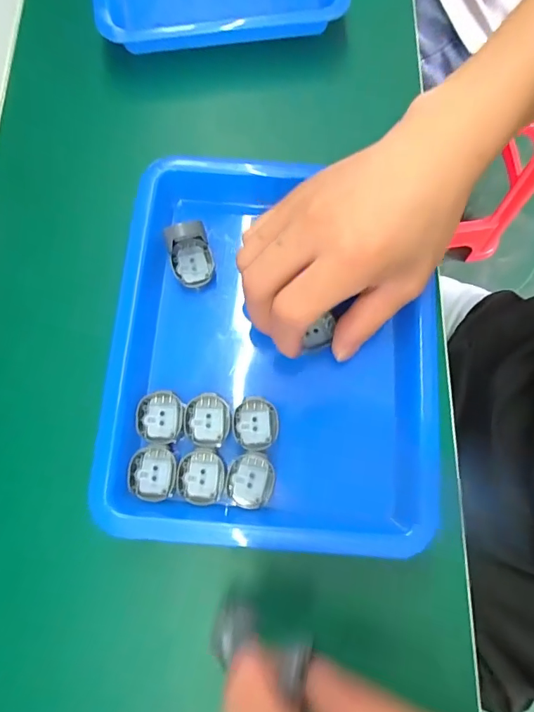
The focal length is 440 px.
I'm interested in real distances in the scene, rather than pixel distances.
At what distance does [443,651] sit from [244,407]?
16.0 cm

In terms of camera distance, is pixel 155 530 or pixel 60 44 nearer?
pixel 155 530

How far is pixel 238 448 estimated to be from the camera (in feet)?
0.794

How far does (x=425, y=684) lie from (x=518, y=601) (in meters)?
0.143

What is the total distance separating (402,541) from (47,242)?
36.5 centimetres

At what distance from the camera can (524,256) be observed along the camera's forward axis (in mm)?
1059

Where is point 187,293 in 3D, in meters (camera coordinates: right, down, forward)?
(-0.048, -0.038, 0.266)

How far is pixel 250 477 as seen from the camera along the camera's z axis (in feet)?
0.785

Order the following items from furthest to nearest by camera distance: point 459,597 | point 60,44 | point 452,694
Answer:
1. point 60,44
2. point 459,597
3. point 452,694

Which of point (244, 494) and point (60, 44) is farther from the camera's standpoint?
point (60, 44)

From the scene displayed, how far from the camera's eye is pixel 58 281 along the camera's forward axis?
0.401 metres

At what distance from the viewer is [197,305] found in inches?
10.51

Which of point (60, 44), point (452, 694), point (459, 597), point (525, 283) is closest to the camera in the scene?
point (452, 694)

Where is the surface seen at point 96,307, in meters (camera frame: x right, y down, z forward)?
(-0.159, -0.045, 0.414)

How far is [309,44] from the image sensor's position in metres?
0.327

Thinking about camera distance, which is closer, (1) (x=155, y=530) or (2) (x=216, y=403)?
(1) (x=155, y=530)

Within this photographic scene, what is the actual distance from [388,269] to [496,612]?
282 mm

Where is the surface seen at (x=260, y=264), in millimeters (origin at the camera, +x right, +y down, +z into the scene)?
(-3, -45, 216)

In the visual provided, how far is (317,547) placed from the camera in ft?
0.711

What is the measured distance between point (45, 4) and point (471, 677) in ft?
1.847

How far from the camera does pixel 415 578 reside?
0.252 m

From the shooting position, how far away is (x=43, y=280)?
15.59 inches

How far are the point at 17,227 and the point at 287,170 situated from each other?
0.248 meters
